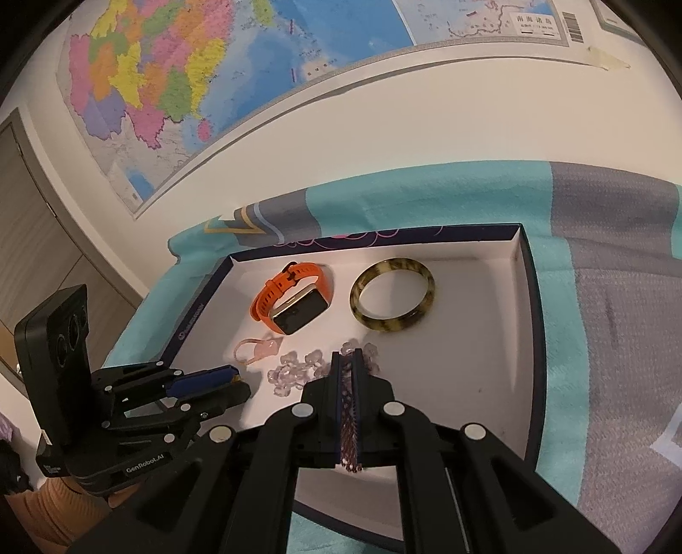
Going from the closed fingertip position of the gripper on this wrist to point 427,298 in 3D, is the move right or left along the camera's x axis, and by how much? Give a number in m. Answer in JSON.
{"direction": "right", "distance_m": 0.053}

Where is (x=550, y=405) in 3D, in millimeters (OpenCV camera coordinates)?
(108, 58, 95)

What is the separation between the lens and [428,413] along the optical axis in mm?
124

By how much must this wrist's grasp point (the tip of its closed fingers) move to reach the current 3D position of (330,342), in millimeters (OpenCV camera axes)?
(-10, -3, 53)

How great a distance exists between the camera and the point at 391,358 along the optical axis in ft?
0.508

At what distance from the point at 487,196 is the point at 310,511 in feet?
0.836

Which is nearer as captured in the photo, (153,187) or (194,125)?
(194,125)

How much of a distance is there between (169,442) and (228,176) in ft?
1.114

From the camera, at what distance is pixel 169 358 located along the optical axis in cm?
22.1

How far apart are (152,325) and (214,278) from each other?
19.1 centimetres

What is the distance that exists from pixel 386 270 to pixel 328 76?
0.188 meters

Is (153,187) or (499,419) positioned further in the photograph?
(153,187)

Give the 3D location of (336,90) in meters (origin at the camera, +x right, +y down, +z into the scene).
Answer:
(-0.005, -0.188, 0.187)

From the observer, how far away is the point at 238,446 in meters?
0.065

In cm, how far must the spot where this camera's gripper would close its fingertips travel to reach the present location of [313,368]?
5.0

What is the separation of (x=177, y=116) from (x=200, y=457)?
0.407m

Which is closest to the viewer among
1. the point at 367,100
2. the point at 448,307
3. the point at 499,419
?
the point at 499,419

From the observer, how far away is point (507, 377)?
116 mm

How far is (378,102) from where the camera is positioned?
18.5 centimetres

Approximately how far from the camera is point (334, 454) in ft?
0.213

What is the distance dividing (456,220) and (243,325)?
22.4cm

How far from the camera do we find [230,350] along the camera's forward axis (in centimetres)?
22.0

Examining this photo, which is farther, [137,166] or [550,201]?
[137,166]

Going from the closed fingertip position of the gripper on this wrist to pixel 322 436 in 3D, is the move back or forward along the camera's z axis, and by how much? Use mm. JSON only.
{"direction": "back", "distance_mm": 59}

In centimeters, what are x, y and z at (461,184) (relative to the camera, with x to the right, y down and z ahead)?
(10.4, -9.7, 19.8)

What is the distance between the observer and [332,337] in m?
0.185

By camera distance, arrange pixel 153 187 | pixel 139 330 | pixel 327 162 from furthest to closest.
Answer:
pixel 153 187 > pixel 139 330 > pixel 327 162
